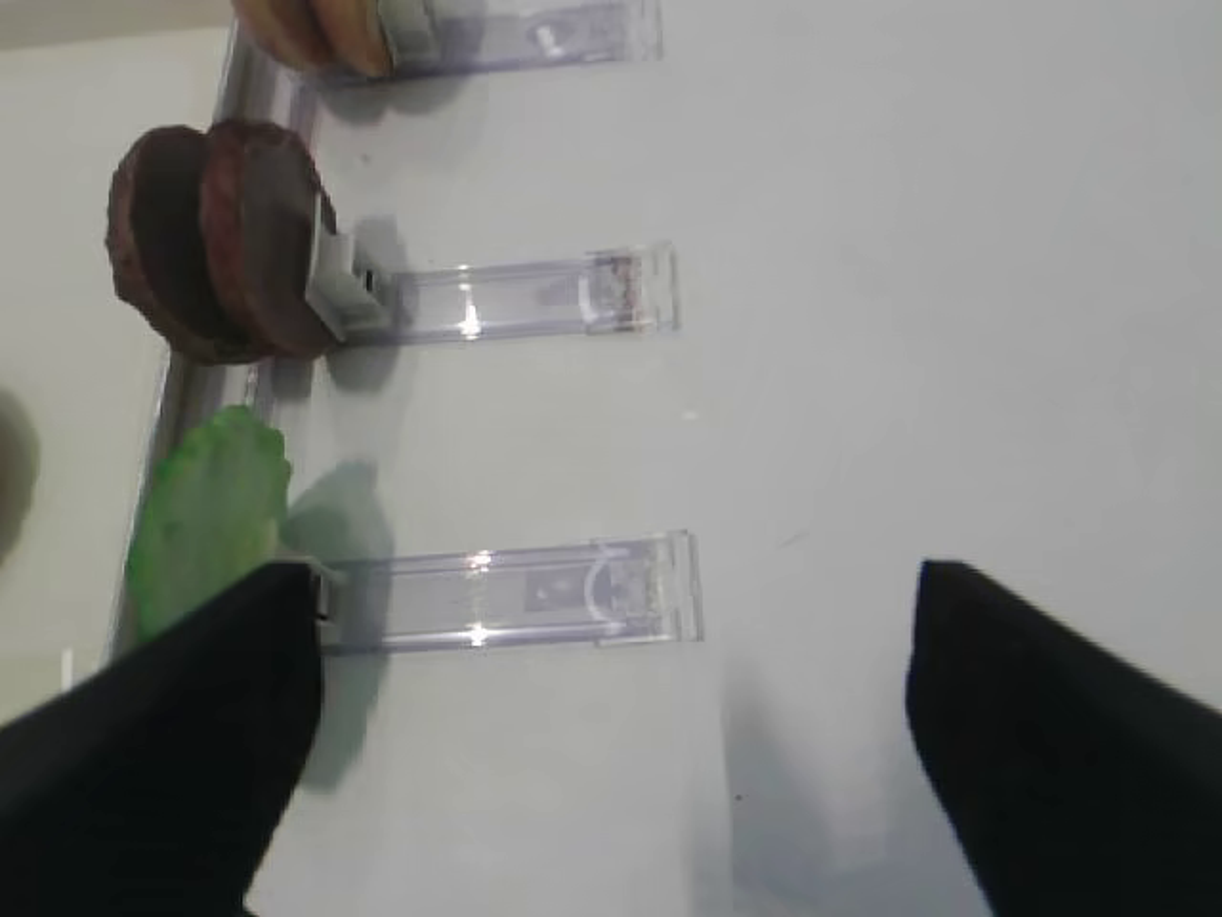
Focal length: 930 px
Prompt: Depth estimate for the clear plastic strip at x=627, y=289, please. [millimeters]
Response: 388

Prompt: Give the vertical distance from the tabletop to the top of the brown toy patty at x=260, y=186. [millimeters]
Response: 95

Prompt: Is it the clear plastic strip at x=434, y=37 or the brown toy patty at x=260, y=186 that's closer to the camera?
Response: brown toy patty

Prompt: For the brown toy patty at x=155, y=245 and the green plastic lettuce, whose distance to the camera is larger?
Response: brown toy patty

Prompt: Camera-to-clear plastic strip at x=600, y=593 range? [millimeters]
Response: 337

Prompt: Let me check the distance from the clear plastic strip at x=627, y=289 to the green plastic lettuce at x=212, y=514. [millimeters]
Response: 186

